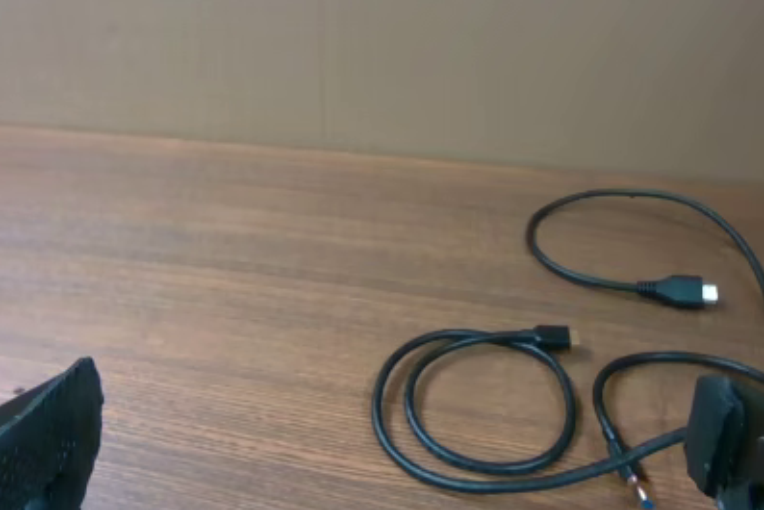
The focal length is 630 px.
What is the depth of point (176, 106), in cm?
68.0
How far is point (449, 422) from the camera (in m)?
0.330
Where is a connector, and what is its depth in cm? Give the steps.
Pixel: (682, 291)
Edge pixels: (637, 291), (716, 291)
Size in pixels = 716 - 637 = 79 px
Physical size ≈ 5.0 cm
Depth = focal length * physical size / size in pixels = 630 * 5.0 / 79 = 39.9 cm
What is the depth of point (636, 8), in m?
0.552
